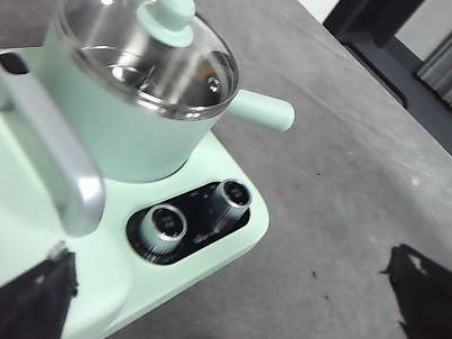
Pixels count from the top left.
Sweeping sideways from the photo's centre, which direction gets you to the lid before you hit the edge, right or left?

left

Cropping slivers off the image's upper edge, which object is lost sooner, the lid or the knob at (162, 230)?

the lid

Trimming the image from the bottom edge upward, which of the lid or the knob stays visible longer?

the lid

Assuming x increases rightward, does the lid have a larger x-coordinate than the image's centre pixel?

no

